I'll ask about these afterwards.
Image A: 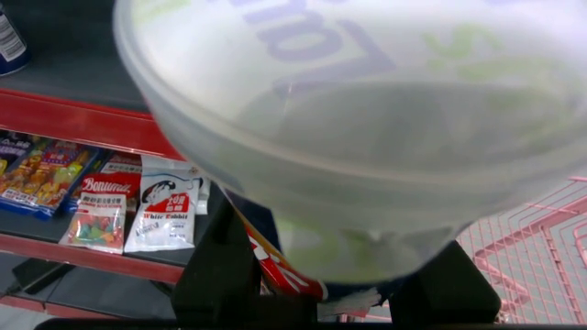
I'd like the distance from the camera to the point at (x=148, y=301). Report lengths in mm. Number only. 910
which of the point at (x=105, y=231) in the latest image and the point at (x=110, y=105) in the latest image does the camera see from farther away point at (x=105, y=231) in the latest image
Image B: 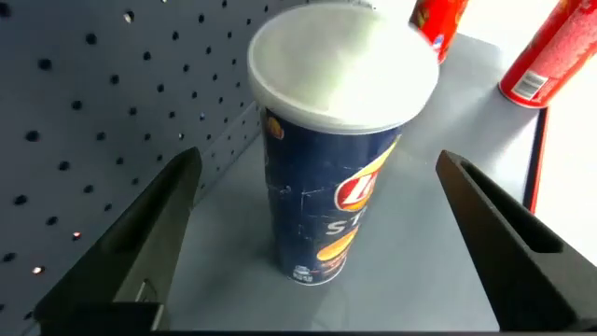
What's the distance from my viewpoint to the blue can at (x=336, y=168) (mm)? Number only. 118
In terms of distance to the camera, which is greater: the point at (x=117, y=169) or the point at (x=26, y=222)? point at (x=117, y=169)
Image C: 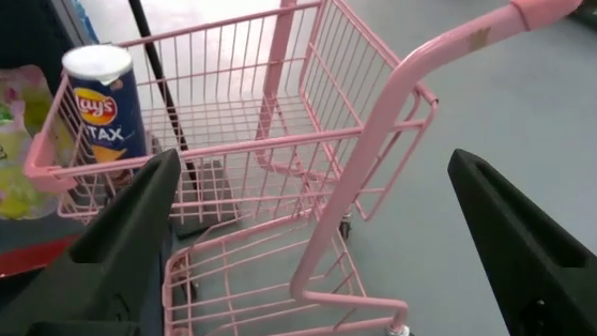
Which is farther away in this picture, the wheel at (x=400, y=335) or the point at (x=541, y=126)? point at (x=541, y=126)
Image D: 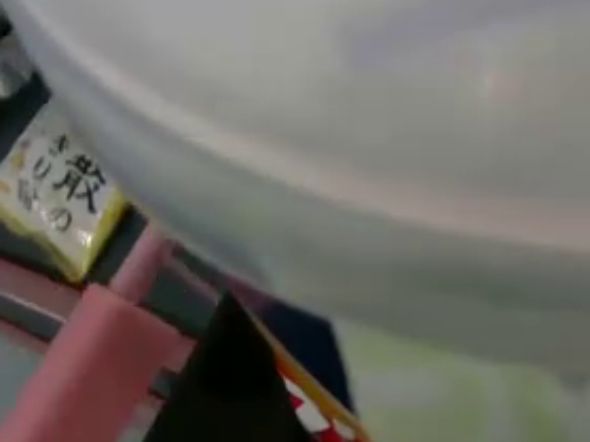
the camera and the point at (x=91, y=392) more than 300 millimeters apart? no
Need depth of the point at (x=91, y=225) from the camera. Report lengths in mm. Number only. 479
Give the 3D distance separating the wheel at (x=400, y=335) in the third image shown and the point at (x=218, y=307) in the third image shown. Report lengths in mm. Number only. 481
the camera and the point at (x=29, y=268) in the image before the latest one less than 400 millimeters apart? no
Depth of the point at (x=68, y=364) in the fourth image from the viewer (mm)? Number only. 170
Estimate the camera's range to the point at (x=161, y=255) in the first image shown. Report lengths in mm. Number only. 604
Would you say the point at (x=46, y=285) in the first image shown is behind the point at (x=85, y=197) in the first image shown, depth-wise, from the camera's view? yes
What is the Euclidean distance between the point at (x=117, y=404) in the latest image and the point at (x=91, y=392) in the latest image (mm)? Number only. 9
